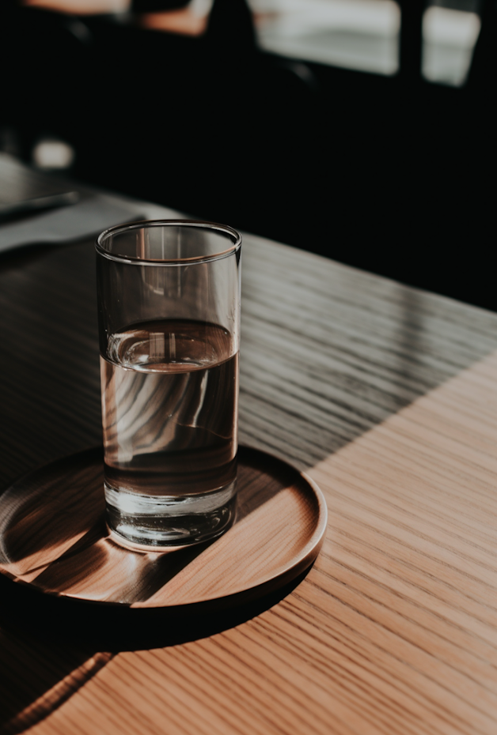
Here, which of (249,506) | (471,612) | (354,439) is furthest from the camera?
(354,439)

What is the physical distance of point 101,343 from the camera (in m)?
0.44

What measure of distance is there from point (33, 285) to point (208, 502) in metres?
0.50

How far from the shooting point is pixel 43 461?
54cm

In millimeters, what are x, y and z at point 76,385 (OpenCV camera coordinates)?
(-147, 15, 653)

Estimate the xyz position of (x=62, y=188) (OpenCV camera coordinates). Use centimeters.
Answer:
(-29, -28, 120)

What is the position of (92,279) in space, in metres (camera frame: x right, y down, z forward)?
(-0.18, -0.10, 0.87)

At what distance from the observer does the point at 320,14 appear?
3.41 m

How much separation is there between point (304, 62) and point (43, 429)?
301 cm

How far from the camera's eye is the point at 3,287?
850 millimetres

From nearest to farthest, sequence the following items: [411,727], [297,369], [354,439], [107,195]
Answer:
[411,727] < [354,439] < [297,369] < [107,195]

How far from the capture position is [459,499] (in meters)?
0.50

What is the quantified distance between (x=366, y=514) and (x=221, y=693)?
0.55 ft

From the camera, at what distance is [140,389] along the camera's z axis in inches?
16.5

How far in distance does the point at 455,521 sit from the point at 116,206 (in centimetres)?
74

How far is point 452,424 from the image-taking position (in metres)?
0.59

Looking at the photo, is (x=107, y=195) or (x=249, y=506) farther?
(x=107, y=195)

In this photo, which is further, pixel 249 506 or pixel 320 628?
pixel 249 506

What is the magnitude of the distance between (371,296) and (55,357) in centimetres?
35

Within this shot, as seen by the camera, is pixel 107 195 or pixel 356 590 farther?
pixel 107 195

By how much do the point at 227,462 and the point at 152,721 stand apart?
0.48 feet

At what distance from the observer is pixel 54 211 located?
105 cm

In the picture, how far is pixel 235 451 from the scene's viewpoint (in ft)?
1.49
